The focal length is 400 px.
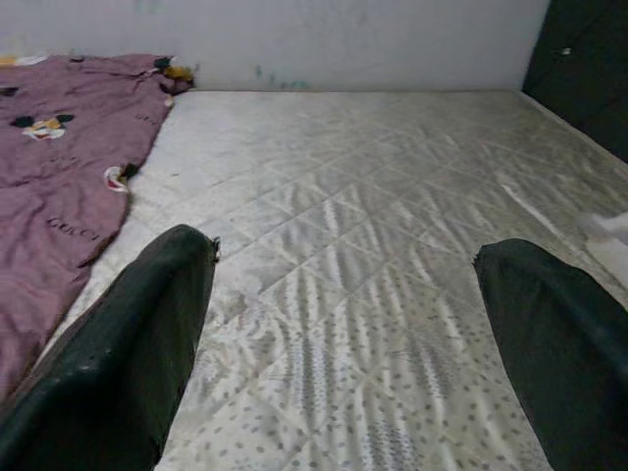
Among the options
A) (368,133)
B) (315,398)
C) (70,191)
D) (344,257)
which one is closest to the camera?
(315,398)

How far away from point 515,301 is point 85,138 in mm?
1017

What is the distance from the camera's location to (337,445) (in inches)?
16.46

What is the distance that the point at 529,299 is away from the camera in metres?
0.08

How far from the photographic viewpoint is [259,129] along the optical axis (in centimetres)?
102.0

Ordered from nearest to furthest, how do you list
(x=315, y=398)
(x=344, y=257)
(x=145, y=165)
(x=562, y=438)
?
(x=562, y=438), (x=315, y=398), (x=344, y=257), (x=145, y=165)

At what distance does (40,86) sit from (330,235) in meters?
0.92

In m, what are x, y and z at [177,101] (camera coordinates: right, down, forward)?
(-0.389, -0.379, 1.151)

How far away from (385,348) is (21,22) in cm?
129.6

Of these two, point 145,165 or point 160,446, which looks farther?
point 145,165

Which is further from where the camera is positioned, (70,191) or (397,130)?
(397,130)

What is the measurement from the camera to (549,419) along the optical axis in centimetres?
7.5

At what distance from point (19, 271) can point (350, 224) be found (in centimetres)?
51.8

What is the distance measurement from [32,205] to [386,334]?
0.64 m

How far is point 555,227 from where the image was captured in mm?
739

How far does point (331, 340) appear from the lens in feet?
1.71

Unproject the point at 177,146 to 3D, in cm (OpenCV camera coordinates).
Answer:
(-31.6, -20.2, 93.6)

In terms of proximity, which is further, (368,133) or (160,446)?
(368,133)

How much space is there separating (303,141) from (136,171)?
0.38 meters

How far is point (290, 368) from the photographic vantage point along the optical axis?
0.49 meters

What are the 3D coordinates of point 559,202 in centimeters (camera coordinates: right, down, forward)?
(50.0, -6.2, 80.5)

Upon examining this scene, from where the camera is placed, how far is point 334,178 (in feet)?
2.77

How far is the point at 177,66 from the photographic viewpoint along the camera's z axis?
46.52 inches
